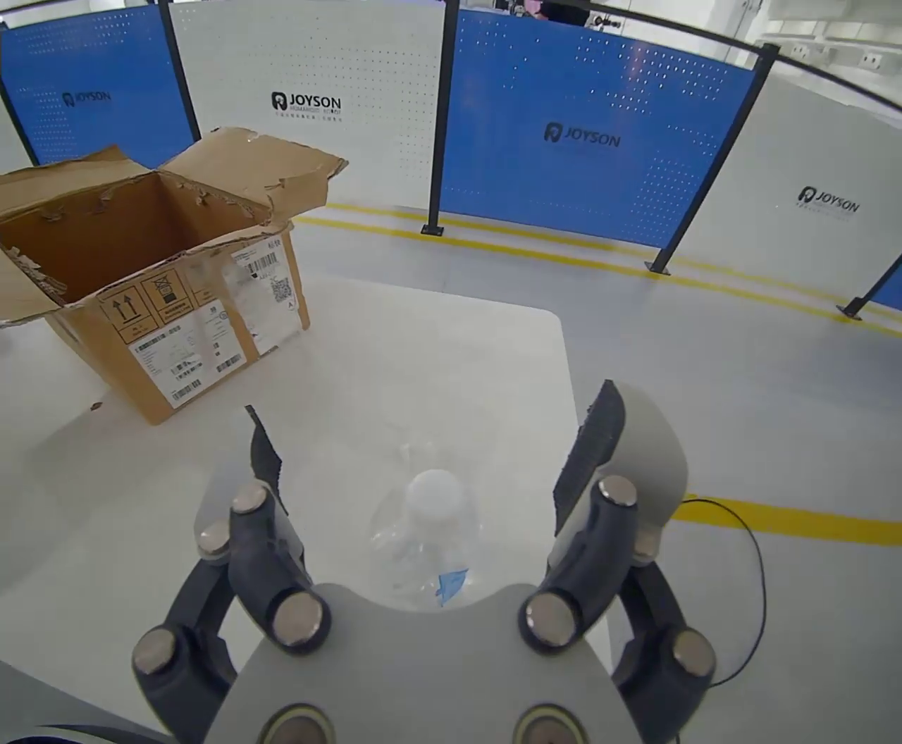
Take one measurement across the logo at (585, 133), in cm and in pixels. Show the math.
Actual size ≈ 37.4 cm
Edges: (545, 131), (620, 136)
Apparent size = √((620 - 545)² + (136 - 131)²) = 75 px
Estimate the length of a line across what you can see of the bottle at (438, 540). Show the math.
Actual size ≈ 9.9 cm
Edges: (371, 540), (478, 540)
Apparent size = 478 - 371 = 107 px
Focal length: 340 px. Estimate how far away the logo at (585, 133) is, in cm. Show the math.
Distance = focal length · actual size / apparent size = 340 · 37.4 / 75 = 169.5 cm
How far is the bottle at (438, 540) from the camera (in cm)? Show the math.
Distance = focal length · actual size / apparent size = 340 · 9.9 / 107 = 31.5 cm
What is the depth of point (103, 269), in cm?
48.0
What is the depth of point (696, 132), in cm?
151.5
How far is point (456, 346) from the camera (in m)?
0.495
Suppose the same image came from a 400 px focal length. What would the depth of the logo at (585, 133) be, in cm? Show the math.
Distance = focal length · actual size / apparent size = 400 · 37.4 / 75 = 199.5 cm
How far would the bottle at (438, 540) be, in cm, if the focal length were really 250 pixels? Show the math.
Distance = focal length · actual size / apparent size = 250 · 9.9 / 107 = 23.1 cm
